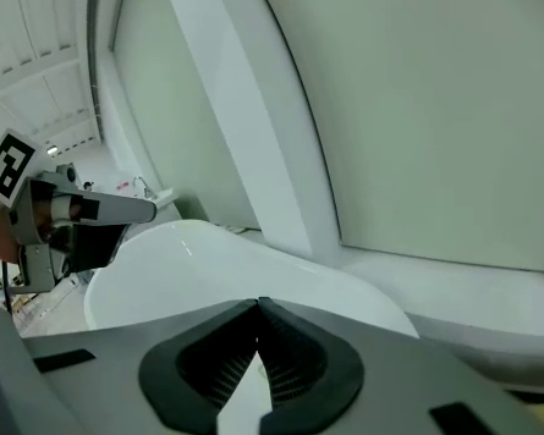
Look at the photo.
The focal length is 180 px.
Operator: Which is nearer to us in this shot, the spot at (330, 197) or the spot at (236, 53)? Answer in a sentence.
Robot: Between the spot at (330, 197) and the spot at (236, 53), the lens is nearest to the spot at (236, 53).
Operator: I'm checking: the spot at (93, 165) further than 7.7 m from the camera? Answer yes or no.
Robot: no
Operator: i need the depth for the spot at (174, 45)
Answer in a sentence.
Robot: The estimated depth of the spot at (174, 45) from the camera is 0.610 m.
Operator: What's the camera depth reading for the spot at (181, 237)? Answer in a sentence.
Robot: Along the camera's viewing axis, the spot at (181, 237) is 0.955 m out.
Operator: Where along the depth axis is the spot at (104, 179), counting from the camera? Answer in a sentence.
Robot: From the viewpoint of this photo, the spot at (104, 179) is 3.487 m away.
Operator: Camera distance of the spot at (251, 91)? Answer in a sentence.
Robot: The camera's distance to the spot at (251, 91) comes out to 0.377 m.
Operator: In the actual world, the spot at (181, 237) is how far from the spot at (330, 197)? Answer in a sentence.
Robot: The distance from the spot at (181, 237) to the spot at (330, 197) is 0.803 m.
